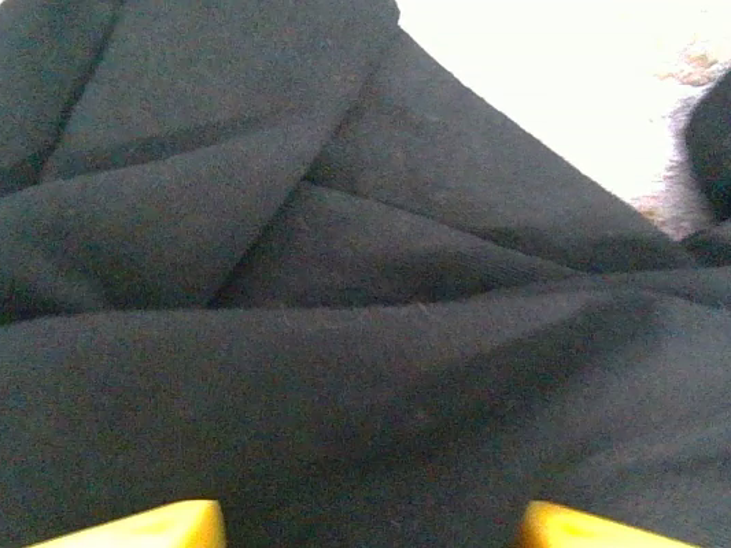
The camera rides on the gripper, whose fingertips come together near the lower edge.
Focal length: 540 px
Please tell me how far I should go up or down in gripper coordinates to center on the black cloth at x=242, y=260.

37 millimeters up.

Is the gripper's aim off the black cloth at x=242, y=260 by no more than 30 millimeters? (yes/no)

No.

